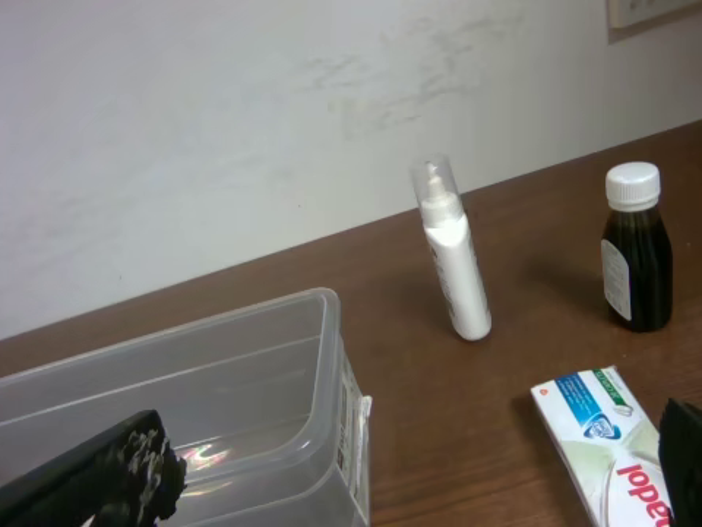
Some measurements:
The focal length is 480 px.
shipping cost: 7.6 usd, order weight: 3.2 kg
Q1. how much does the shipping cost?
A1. the shipping costs 7.6 usd.

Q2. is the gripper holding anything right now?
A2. no, it doesn't look like the gripper is holding anything.

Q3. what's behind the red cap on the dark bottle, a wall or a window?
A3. the cap is white, not red, and there's a wall behind.

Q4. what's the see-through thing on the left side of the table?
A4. it's a clear plastic container.

Q5. How far away does the white spray bottle at x=452, y=264 sit from the point where this was shot? Round it. Tell me briefly.
A5. Close to 13 inches.

